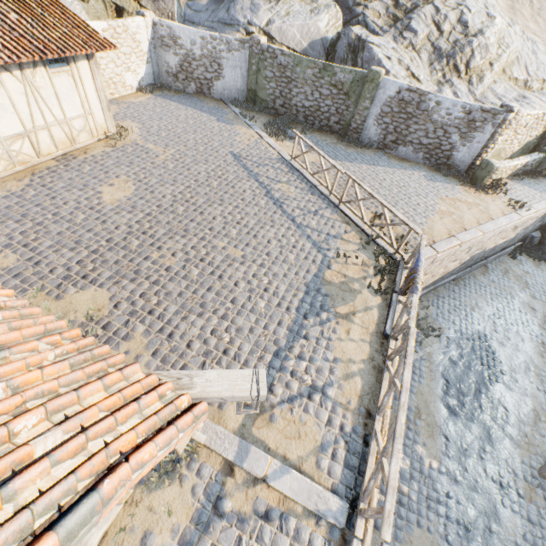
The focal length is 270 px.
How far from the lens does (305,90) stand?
47.3 feet

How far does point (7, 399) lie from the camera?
1672 mm

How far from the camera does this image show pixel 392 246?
8.87m

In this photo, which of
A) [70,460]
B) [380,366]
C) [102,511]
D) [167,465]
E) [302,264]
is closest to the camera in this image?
[102,511]

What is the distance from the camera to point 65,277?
6.60 metres

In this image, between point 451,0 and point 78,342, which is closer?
point 78,342

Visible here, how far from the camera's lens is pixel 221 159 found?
1151cm

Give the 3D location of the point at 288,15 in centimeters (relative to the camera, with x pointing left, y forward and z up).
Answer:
(-88, 1516, 1429)

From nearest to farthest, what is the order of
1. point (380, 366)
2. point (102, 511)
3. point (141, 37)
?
point (102, 511)
point (380, 366)
point (141, 37)

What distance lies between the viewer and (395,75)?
556 inches

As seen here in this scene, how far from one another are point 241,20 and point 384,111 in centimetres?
935

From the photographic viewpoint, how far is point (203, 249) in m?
7.89

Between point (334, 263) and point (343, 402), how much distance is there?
159 inches

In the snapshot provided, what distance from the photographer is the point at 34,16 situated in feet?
27.2

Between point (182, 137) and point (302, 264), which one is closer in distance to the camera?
point (302, 264)

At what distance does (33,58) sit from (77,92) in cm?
223

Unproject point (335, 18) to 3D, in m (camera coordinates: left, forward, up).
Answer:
(-3.67, 16.00, 14.93)

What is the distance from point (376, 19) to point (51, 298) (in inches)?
918

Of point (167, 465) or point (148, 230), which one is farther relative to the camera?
point (148, 230)

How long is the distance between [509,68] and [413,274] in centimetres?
2277

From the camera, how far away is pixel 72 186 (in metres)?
8.93

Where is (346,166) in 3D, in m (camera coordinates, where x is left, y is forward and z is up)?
(-3.45, 12.77, 4.97)

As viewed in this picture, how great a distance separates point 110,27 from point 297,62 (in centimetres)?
889
